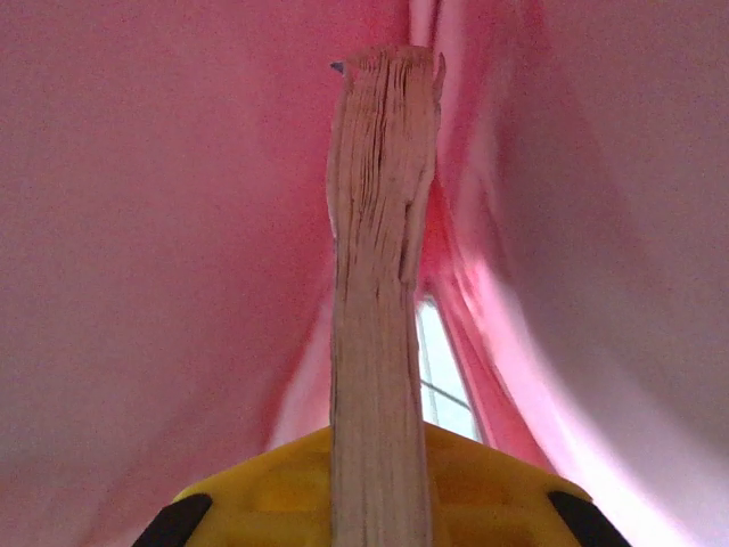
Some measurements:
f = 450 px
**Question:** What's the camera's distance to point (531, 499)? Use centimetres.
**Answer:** Seen from the camera, point (531, 499) lies at a depth of 6.1 centimetres.

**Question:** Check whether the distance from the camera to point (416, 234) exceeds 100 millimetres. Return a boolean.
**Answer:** False

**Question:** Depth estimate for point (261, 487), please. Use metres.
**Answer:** The depth of point (261, 487) is 0.066 metres.

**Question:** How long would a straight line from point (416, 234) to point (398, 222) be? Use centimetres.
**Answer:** Point (416, 234) and point (398, 222) are 0.3 centimetres apart.

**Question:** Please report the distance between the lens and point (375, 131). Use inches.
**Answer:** From the viewpoint of this photo, point (375, 131) is 2.9 inches away.

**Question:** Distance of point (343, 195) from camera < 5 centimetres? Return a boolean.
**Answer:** False

